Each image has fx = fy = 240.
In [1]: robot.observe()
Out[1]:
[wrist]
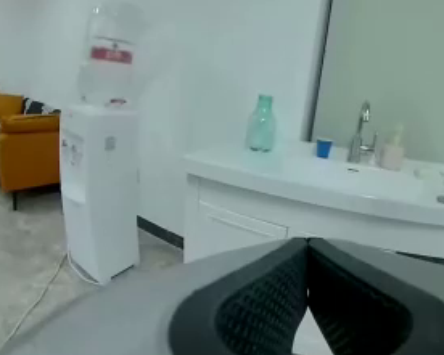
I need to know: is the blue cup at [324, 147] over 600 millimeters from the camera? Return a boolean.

True

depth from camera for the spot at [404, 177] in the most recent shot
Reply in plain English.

The image puts the spot at [404, 177] in the most recent shot at a depth of 729 millimeters.

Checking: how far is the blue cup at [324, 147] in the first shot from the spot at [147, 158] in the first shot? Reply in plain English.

The distance from the blue cup at [324, 147] in the first shot to the spot at [147, 158] in the first shot is 1157 millimeters.

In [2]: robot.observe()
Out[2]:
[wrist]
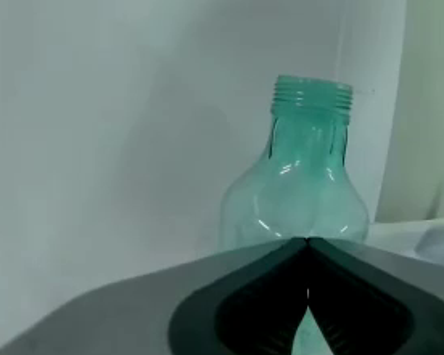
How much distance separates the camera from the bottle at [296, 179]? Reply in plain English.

From the lens, the bottle at [296, 179] is about 169 millimeters away.

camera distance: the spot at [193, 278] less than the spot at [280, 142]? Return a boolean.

True

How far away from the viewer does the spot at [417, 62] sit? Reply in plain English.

The distance between the lens and the spot at [417, 62] is 319 millimeters.

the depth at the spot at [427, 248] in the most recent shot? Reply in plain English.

The z-distance from the camera to the spot at [427, 248] in the most recent shot is 298 millimeters.

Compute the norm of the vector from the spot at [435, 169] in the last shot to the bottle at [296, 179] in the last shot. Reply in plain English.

The spot at [435, 169] in the last shot and the bottle at [296, 179] in the last shot are 445 millimeters apart.

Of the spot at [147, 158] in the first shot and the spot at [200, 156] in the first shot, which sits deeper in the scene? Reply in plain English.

Of the spot at [147, 158] in the first shot and the spot at [200, 156] in the first shot, the camera is farther from the spot at [147, 158] in the first shot.

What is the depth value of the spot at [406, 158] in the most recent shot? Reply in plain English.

The spot at [406, 158] in the most recent shot is at a depth of 383 millimeters.

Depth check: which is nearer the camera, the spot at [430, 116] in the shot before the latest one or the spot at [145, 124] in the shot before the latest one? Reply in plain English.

Between the spot at [430, 116] in the shot before the latest one and the spot at [145, 124] in the shot before the latest one, the lens is nearest to the spot at [430, 116] in the shot before the latest one.

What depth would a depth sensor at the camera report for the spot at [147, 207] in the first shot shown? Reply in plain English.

The distance from the camera to the spot at [147, 207] in the first shot shown is 1755 millimeters.

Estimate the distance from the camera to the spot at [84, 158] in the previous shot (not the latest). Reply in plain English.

The spot at [84, 158] in the previous shot (not the latest) lies at roughly 1076 millimeters from the camera.

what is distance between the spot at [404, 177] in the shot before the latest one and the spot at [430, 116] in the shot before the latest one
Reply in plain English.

The segment joining the spot at [404, 177] in the shot before the latest one and the spot at [430, 116] in the shot before the latest one has a length of 405 millimeters.

